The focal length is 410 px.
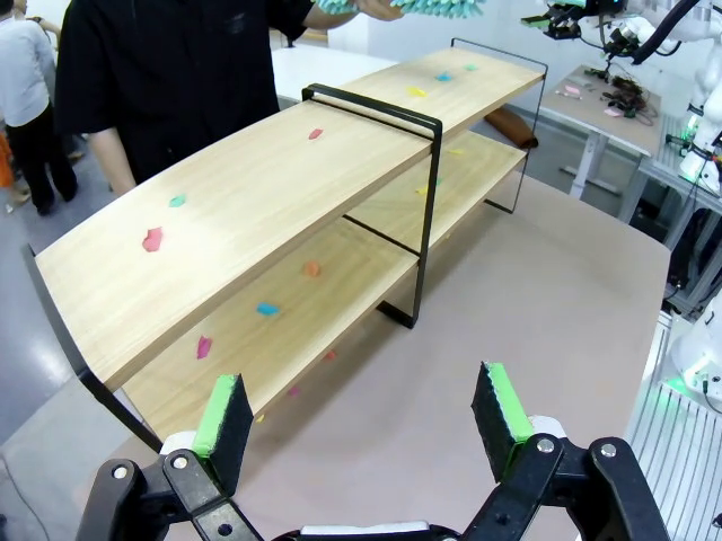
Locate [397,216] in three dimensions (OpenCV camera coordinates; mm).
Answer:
(57, -92, 625)

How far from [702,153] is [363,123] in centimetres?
169.5

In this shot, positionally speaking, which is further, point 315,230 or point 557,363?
point 557,363

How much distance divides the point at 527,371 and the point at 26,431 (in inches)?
74.63

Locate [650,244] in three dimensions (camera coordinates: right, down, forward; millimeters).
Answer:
(707, -80, 823)

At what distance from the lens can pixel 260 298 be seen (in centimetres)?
51.3

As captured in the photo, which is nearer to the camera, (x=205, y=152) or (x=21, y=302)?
(x=205, y=152)

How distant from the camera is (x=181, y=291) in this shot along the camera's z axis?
0.921ft

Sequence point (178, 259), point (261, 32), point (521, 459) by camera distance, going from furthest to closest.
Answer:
point (261, 32), point (178, 259), point (521, 459)

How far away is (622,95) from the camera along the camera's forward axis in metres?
1.795

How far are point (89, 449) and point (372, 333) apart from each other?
1.339 m

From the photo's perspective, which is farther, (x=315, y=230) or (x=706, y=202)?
(x=706, y=202)

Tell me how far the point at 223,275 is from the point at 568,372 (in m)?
0.566

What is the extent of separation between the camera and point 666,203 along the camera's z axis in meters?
1.868

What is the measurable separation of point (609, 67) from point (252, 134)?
2.709 meters

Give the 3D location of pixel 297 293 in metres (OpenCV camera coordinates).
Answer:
(-0.081, 0.022, 0.519)

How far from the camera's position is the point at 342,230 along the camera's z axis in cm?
60.3

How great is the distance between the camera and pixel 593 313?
68.5cm

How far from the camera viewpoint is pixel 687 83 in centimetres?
205.7

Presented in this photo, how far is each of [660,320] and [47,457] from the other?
213.7 cm

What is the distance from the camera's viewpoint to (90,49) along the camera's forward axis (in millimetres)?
525

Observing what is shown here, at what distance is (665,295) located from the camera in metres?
1.629

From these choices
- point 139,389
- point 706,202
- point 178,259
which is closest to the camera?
point 178,259
